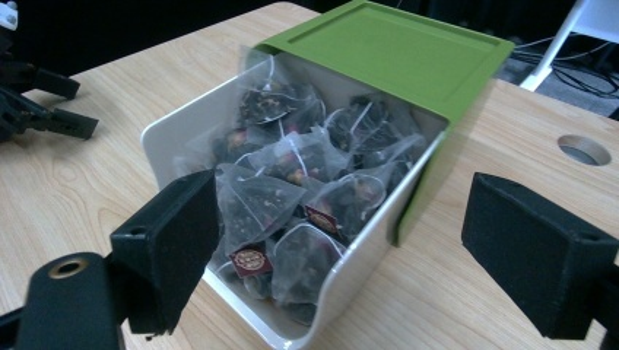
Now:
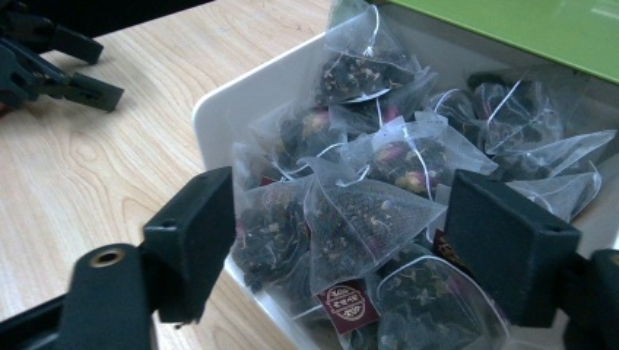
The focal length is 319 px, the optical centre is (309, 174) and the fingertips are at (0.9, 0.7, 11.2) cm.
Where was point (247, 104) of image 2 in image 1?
[183, 128]
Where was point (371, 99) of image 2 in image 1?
[275, 120]
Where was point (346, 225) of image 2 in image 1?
[245, 207]
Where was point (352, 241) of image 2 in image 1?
[252, 218]
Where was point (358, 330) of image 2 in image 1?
[256, 276]
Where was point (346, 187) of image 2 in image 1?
[244, 181]
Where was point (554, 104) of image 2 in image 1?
[393, 117]
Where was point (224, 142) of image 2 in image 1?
[168, 156]
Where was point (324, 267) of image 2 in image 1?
[234, 237]
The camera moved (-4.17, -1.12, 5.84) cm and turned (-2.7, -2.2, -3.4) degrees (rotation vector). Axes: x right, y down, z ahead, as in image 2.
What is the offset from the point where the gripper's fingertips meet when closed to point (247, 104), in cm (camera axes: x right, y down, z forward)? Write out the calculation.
Same point in image 1: (183, 128)
Lens distortion: small
Without the rotation = (183, 128) rotated by (2.7, 2.2, 3.4) degrees = (199, 106)
Parallax in x = 199 − 247 = -48 px
Pixels from centre = 199 − 309 = -110 px
Depth = (focal length × move right − pixels from centre × move ahead) / parallax = (319 × (-4.17) − (-110) × 5.84) / (-48) = (-1330.23 − (-642.4)) / (-48) = -687.83 / (-48) = 14.3 cm
Right of the camera = (x − centre x) × depth / focal length = (247 − 309) × 14.3 / 319 = -2.8 cm
Down from the camera = (y − centre y) × depth / focal length = (104 − 174) × 14.3 / 319 = -3.1 cm
Offset = (right, down, depth) − fingertips = (-2.8, -3.1, 14.3) − (0.9, 0.7, 11.2) = (-3.7, -3.8, 3.1) cm
If I closed now, would that point be between the fingertips? no
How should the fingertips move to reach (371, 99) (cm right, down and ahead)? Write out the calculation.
Same point in image 1: (275, 120)
Lens distortion: small
Without the rotation = (275, 120) rotated by (2.7, 2.2, 3.4) degrees = (291, 103)
Parallax in x = 291 − 371 = -80 px
Pixels from centre = 291 − 309 = -18 px
Depth = (focal length × move right − pixels from centre × move ahead) / parallax = (319 × (-4.17) − (-18) × 5.84) / (-80) = (-1330.23 − (-105.12)) / (-80) = -1225.11 / (-80) = 15.3 cm
Right of the camera = (x − centre x) × depth / focal length = (371 − 309) × 15.3 / 319 = 3.0 cm
Down from the camera = (y − centre y) × depth / focal length = (99 − 174) × 15.3 / 319 = -3.6 cm
Offset = (right, down, depth) − fingertips = (3.0, -3.6, 15.3) − (0.9, 0.7, 11.2) = (2.1, -4.3, 4.1) cm
If I closed now, would that point be between the fingertips? no
